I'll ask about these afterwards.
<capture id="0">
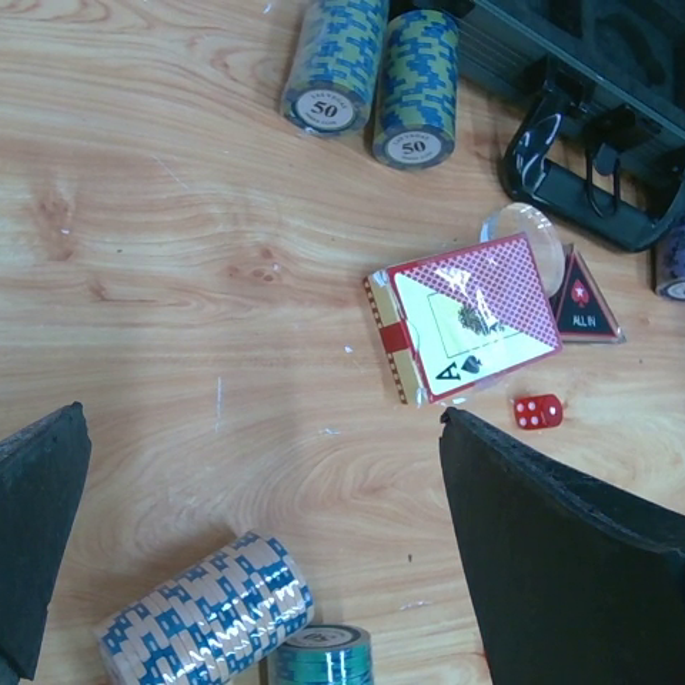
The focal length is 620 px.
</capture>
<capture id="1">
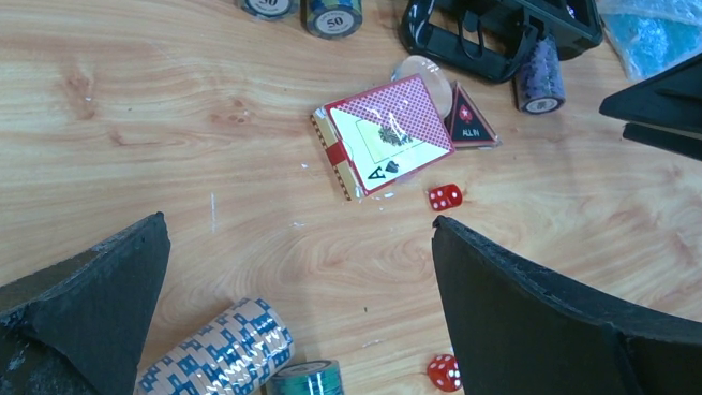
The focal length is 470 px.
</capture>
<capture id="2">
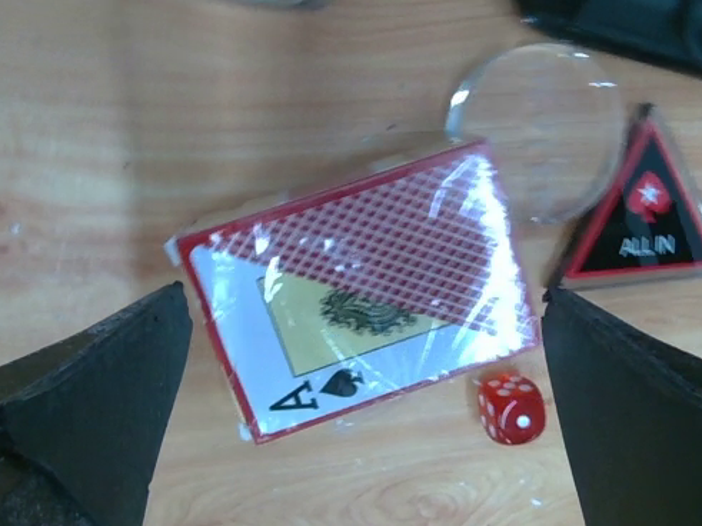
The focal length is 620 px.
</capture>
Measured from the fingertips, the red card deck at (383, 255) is 2.5 centimetres away.
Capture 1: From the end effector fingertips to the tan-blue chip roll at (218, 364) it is 9.7 centimetres.
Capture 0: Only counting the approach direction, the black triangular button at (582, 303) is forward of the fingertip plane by 16.9 centimetres.
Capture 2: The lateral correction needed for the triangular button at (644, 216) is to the right.
